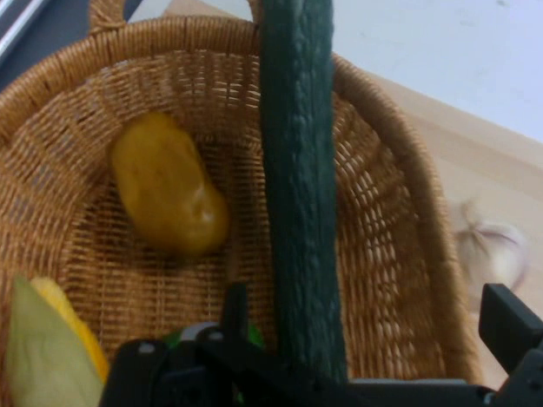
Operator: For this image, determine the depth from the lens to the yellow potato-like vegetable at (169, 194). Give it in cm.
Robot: I'd say 28.3 cm.
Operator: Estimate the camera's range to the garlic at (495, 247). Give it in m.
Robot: 0.303 m.
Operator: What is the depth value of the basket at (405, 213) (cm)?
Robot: Roughly 29.0 cm.
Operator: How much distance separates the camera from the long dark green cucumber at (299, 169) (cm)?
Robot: 25.7 cm or so.
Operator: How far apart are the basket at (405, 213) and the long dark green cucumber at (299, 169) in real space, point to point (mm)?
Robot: ~72 mm
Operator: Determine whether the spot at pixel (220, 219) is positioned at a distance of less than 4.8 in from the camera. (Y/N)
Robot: N
